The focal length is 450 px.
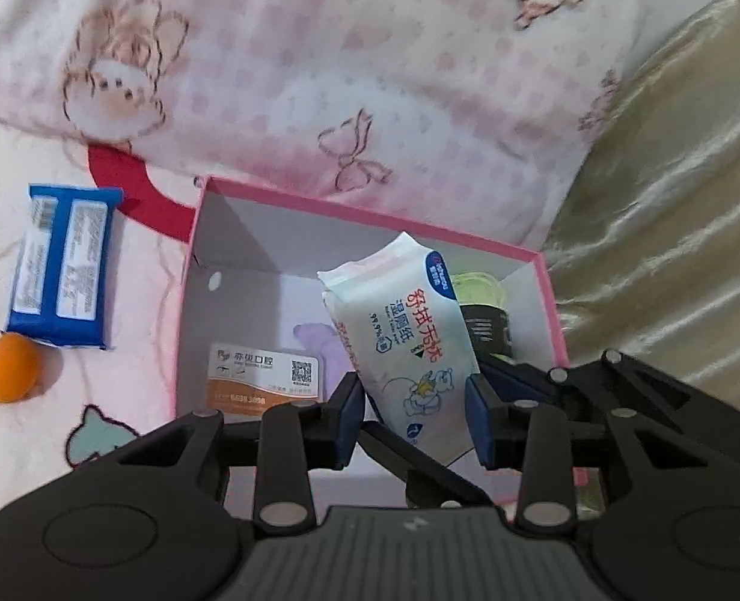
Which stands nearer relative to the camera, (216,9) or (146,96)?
(216,9)

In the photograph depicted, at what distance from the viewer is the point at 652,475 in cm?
6.1

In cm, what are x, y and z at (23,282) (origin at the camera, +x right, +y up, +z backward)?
(-24.7, 0.9, -24.9)

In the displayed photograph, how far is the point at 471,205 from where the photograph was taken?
1.302ft

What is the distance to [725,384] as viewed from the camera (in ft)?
1.497

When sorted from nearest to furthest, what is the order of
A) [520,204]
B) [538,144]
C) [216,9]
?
[216,9] → [538,144] → [520,204]

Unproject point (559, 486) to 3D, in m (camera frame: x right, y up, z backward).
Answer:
(0.030, -0.031, -0.065)

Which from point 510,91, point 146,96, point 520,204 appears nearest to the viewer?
point 146,96

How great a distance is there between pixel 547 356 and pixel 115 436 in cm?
33.4

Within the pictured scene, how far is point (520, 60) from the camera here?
0.322 m

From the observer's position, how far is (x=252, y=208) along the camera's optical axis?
28.7 centimetres

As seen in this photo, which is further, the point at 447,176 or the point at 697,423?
the point at 447,176

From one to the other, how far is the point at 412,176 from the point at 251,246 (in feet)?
0.480

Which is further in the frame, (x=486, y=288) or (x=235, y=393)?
(x=486, y=288)

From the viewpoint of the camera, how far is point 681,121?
0.523 metres

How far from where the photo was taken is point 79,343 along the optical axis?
0.266 metres

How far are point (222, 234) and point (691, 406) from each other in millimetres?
302

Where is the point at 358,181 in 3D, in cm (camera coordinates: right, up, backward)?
(-1.0, 10.0, -36.8)

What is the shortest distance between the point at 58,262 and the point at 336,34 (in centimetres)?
26.4

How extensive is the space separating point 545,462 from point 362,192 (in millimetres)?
328

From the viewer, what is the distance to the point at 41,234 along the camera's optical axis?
26.1 cm

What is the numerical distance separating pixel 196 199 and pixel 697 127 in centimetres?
67.4

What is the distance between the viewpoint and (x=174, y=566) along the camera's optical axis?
0.164 ft
